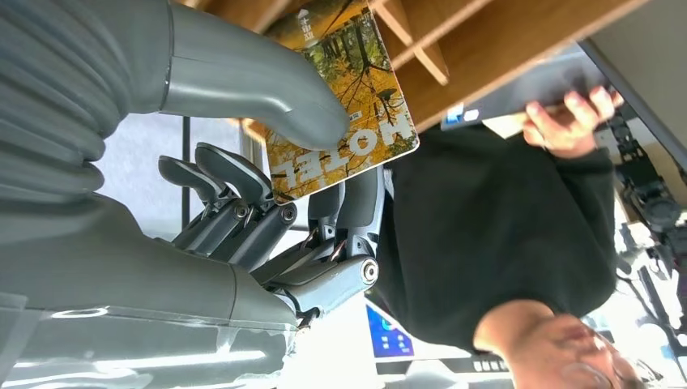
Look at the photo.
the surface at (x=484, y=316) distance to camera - 59.9 cm.
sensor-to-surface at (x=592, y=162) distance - 63.3 cm.
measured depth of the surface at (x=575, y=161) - 63.7 cm.
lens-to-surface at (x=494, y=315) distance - 58.9 cm.
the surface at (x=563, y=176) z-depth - 65.1 cm.
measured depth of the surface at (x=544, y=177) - 63.5 cm.
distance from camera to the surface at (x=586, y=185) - 63.2 cm.
